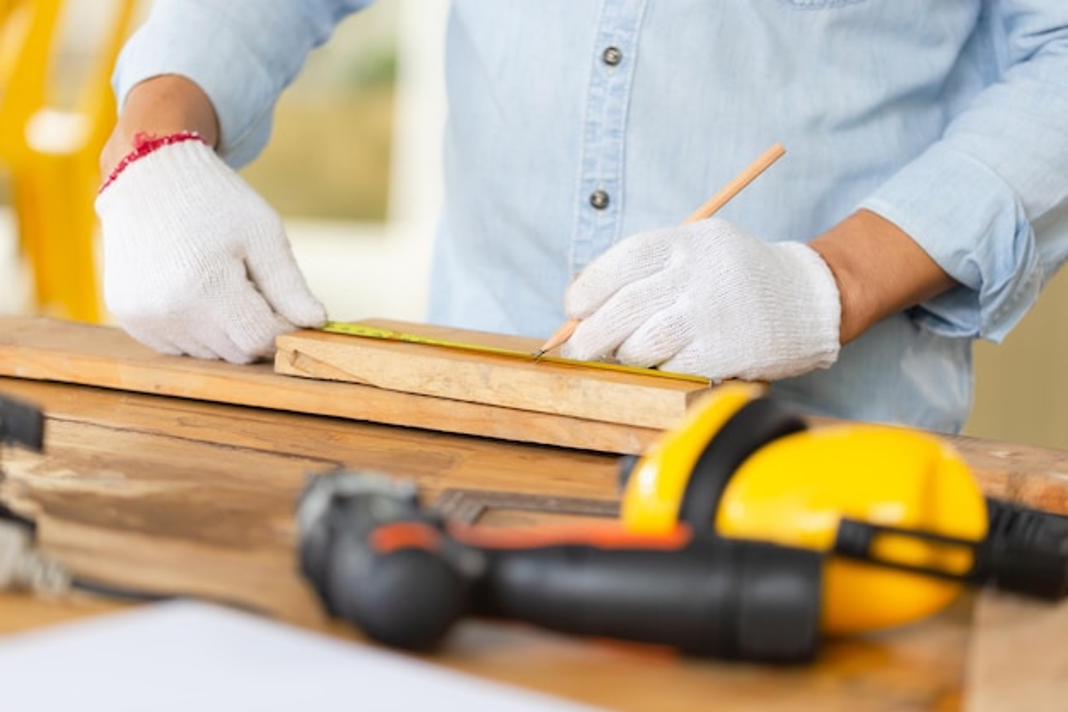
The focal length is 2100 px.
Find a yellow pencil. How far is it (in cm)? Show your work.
Position in the image: (693, 217)
Endpoints: (534, 356), (782, 145)
Span in pixels = √((782 − 534)² + (356 − 145)²) = 326 px
True span ≈ 18.1 cm
Distance from the camera = focal length × true span ÷ span in pixels = 2100 × 18.1 ÷ 326 = 116.6 cm
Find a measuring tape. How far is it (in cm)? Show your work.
Position in the image: (504, 352)
Endpoints: (319, 328), (708, 383)
Span in pixels = √((708 − 319)² + (383 − 328)²) = 393 px
True span ≈ 22.6 cm
Distance from the camera = focal length × true span ÷ span in pixels = 2100 × 22.6 ÷ 393 = 120.8 cm
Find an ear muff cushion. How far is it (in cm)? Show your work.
Position in the image: (732, 456)
Endpoints: (679, 519), (778, 403)
Span in pixels = √((778 − 679)² + (519 − 403)²) = 153 px
True span ≈ 6.0 cm
Distance from the camera = focal length × true span ÷ span in pixels = 2100 × 6.0 ÷ 153 = 82.4 cm
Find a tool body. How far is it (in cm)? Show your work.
Position in the image: (550, 579)
Endpoints: (304, 548), (816, 610)
Span in pixels = √((816 − 304)² + (610 − 548)²) = 516 px
True span ≈ 19.0 cm
Distance from the camera = focal length × true span ÷ span in pixels = 2100 × 19.0 ÷ 516 = 77.3 cm
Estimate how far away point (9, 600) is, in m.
0.808
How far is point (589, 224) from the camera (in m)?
1.371
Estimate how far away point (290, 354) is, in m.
1.169
